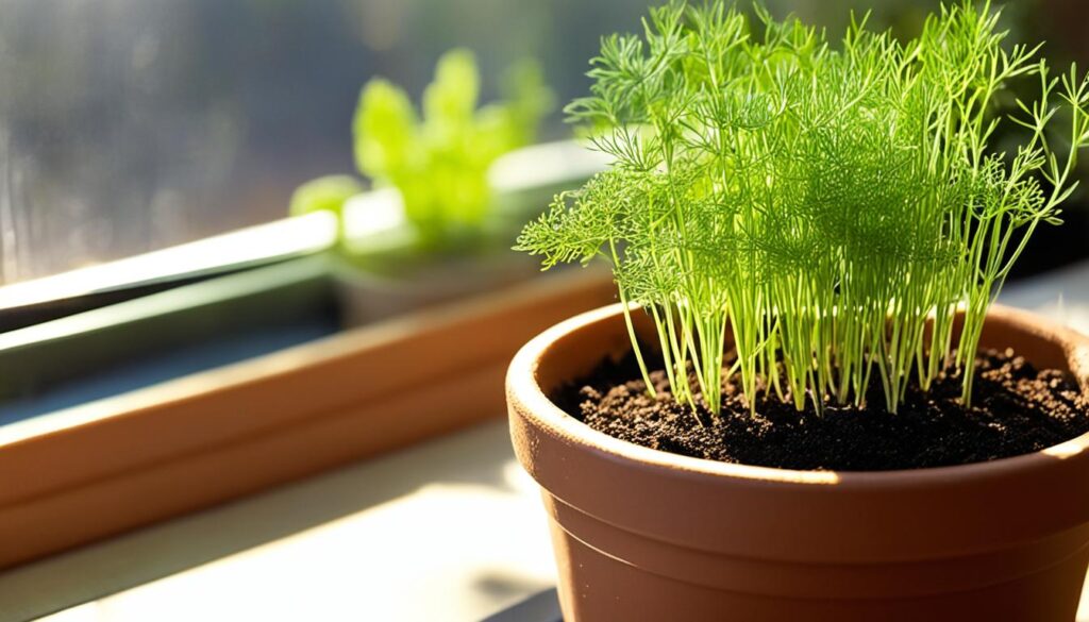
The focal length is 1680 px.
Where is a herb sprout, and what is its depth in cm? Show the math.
Position in the image: (438, 147)
Edges: (291, 213), (542, 84)
Apparent size = sqrt((542 - 291)^2 + (213 - 84)^2) = 282 px
Physical size ≈ 17.0 cm
Distance from the camera = focal length * physical size / apparent size = 1680 * 17.0 / 282 = 101.3 cm
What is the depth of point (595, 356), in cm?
75.0
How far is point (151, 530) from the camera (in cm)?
83.6
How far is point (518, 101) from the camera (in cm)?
106.1
